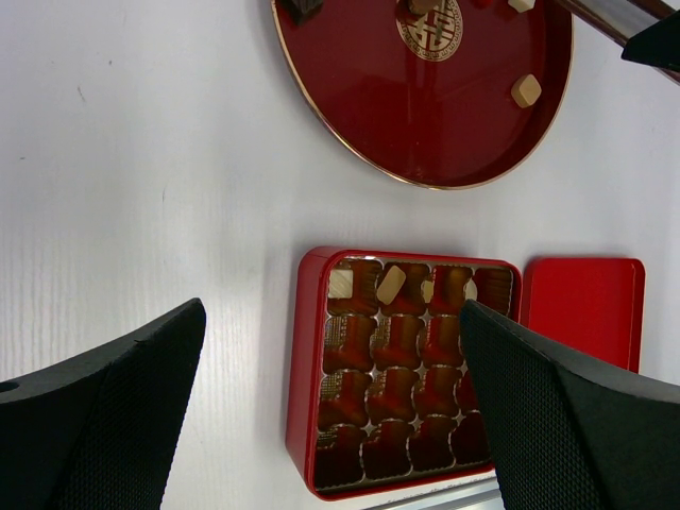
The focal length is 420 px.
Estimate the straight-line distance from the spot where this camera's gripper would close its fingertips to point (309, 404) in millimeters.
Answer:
170

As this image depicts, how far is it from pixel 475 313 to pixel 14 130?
29.3 centimetres

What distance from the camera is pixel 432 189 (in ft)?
1.15

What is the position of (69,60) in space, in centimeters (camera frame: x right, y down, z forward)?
(-17.5, -12.7, 26.6)

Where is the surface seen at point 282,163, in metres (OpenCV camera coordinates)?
(-0.046, -0.073, 0.325)

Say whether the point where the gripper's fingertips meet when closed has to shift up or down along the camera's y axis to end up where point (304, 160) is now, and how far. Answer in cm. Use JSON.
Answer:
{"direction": "up", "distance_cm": 9.5}

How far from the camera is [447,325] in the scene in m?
0.38

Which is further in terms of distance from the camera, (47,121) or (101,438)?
(47,121)

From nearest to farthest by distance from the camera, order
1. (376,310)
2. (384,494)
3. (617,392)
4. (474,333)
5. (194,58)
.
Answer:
(617,392)
(474,333)
(194,58)
(376,310)
(384,494)

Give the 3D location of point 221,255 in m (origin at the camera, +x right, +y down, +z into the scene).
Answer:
(-0.089, -0.001, 0.312)

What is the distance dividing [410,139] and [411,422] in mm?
241

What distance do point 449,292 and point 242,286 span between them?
0.18 m

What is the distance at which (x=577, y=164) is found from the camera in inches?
17.68

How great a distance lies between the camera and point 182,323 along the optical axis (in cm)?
12.6

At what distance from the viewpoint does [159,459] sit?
0.362 ft

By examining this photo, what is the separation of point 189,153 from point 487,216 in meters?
0.28

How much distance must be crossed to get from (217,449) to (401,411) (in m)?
0.15

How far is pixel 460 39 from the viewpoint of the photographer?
377mm

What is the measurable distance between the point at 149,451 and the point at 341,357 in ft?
0.81

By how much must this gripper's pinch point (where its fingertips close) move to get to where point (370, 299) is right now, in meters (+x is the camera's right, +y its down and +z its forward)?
(0.027, 0.016, 0.193)

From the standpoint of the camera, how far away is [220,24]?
30.0 centimetres

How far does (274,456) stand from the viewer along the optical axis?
33.9 cm

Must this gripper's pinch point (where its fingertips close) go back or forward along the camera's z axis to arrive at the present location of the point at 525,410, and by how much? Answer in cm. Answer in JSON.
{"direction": "back", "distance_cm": 5.0}

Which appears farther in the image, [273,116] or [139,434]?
[273,116]

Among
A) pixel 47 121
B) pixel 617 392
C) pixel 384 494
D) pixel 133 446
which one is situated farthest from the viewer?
pixel 384 494

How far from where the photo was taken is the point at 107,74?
0.28 meters

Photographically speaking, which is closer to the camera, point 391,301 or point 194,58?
point 194,58
